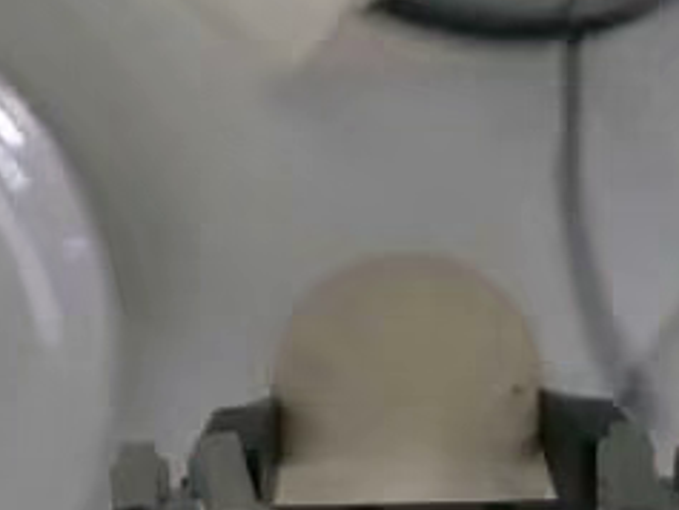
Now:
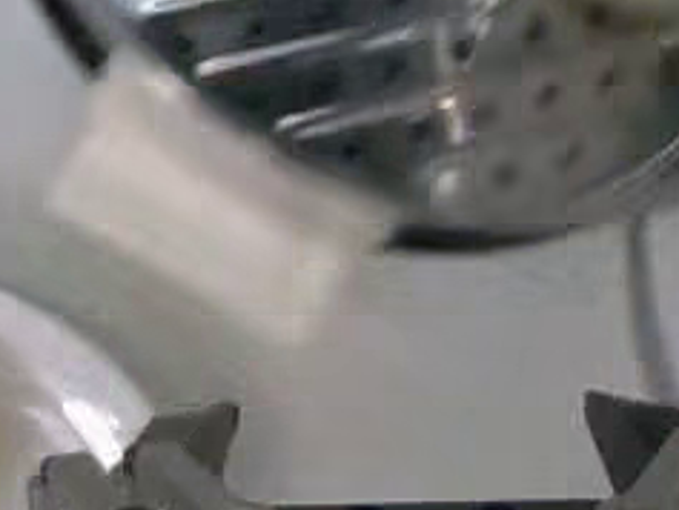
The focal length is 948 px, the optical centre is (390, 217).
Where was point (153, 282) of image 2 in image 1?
[80, 39]
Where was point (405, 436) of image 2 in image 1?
[317, 247]
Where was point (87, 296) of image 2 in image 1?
[6, 40]
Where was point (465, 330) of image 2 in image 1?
[392, 153]
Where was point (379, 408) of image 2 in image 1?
[296, 214]
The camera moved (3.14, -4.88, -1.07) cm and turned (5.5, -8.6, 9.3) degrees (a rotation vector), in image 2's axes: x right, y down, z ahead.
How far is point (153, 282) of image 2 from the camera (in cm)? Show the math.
In image 1: (80, 39)
Lens distortion: small
Corrected for the turn = (80, 39) rotated by (-5.5, 8.6, -9.3) degrees = (217, 175)
Parallax in y = 175 - 282 = -107 px
Pixels from centre = 175 - 217 = -42 px
Depth = (focal length * move down - pixels from centre * move ahead) / parallax = (948 * (-4.88) - (-42) * (-1.07)) / (-107) = (-4626.24 - 44.94) / (-107) = -4671.18 / (-107) = 43.7 cm
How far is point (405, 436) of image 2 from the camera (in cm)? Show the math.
In image 1: (317, 247)
Lens distortion: small
Corrected for the turn = (317, 247) rotated by (-5.5, 8.6, -9.3) degrees = (472, 338)
Parallax in y = 338 - 436 = -98 px
Pixels from centre = 338 - 217 = 121 px
Depth = (focal length * move down - pixels from centre * move ahead) / parallax = (948 * (-4.88) - 121 * (-1.07)) / (-98) = (-4626.24 - (-129.47)) / (-98) = -4496.77 / (-98) = 45.9 cm
